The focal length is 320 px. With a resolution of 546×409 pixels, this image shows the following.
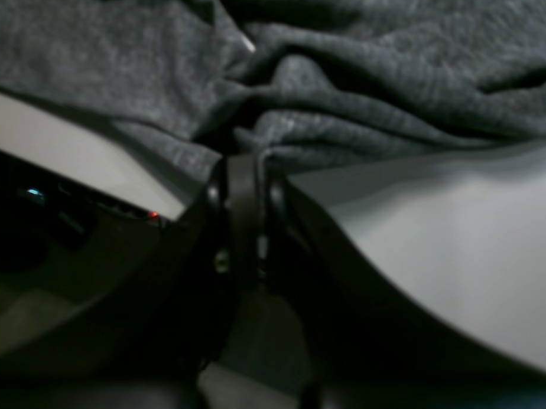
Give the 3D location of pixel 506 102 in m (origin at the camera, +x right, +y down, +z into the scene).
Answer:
(0.087, -0.038, 0.125)

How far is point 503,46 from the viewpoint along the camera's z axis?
128 mm

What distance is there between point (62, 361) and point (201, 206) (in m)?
0.051

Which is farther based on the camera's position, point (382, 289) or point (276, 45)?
point (276, 45)

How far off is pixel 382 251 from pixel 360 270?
78 millimetres

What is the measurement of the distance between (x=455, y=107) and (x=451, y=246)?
57mm

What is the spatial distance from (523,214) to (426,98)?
0.223ft

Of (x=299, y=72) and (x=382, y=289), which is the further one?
(x=299, y=72)

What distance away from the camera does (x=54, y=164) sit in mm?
140

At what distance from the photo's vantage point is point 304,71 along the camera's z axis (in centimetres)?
12.0

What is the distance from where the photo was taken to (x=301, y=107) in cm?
12.0

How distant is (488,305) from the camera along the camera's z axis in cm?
14.1

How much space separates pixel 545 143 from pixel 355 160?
8.4cm

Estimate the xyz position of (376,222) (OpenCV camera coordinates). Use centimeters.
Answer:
(4.5, 0.8, 14.2)

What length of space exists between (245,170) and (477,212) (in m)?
0.105

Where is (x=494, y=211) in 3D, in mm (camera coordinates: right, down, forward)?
(94, 3, 141)

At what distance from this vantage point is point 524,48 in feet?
0.416

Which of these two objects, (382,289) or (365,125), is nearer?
(382,289)

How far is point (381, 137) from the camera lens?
0.124 metres

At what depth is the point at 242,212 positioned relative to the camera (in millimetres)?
97

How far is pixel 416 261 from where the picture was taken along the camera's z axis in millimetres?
142
